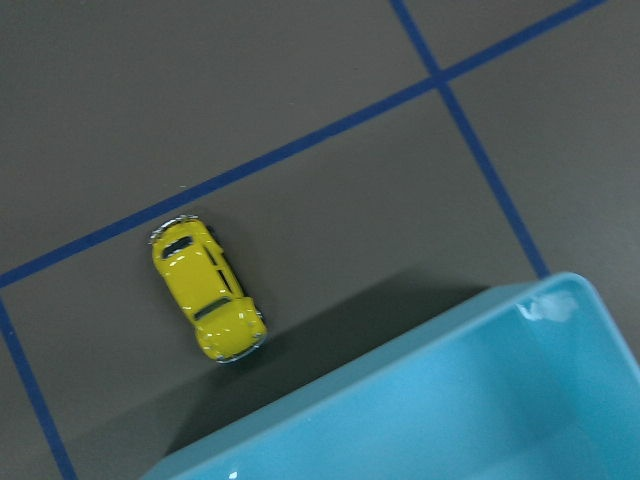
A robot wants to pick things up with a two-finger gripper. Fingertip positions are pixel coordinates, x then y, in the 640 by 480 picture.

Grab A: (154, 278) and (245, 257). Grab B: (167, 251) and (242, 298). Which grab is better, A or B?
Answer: A

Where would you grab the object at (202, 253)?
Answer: [[163, 293], [245, 256]]

